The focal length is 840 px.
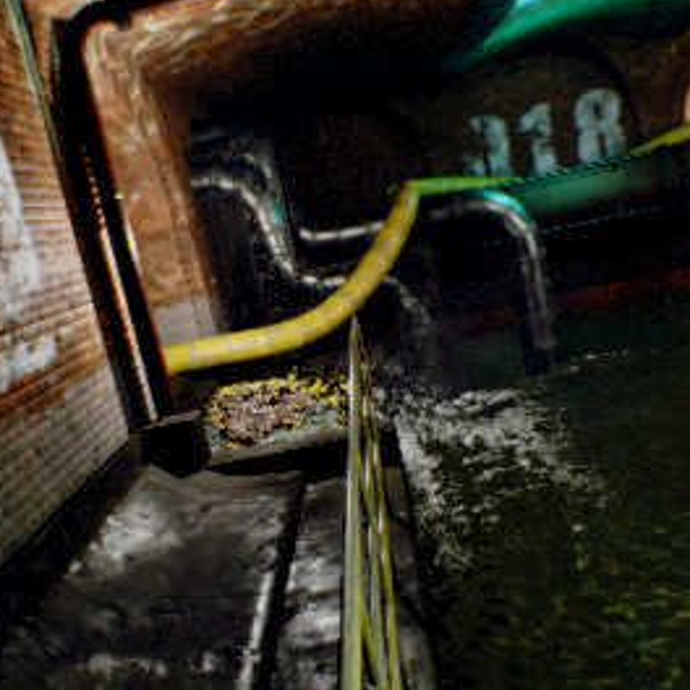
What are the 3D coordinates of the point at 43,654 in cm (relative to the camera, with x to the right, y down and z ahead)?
(-155, 160, 413)

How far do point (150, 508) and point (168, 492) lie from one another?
1.35ft

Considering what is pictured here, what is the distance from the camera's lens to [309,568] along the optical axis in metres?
5.43

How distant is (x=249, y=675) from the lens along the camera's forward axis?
4020 millimetres

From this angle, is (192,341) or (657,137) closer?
(192,341)

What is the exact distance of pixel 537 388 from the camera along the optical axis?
47.4 feet

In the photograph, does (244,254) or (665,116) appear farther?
(665,116)

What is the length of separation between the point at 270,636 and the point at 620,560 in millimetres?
13162

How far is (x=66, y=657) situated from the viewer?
4176 millimetres

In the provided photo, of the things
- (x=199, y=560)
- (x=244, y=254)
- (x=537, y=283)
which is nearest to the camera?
(x=199, y=560)

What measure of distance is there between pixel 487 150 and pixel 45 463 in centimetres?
1756

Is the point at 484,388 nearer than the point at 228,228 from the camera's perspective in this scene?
No

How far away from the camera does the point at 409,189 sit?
1340 centimetres

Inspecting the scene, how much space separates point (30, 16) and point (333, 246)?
7.39 m

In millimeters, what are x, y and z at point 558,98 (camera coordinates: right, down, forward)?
(5137, -5891, 21037)

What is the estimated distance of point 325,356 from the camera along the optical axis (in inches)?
469

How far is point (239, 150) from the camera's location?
1266 cm

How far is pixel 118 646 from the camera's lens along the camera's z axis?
436 centimetres

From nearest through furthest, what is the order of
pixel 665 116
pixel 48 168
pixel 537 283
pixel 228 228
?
pixel 48 168 → pixel 537 283 → pixel 228 228 → pixel 665 116

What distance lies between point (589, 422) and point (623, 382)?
3.92ft

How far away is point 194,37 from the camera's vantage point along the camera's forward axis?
420 inches

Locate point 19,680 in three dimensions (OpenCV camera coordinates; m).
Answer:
(-1.58, 1.63, 3.88)

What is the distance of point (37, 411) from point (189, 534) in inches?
54.5
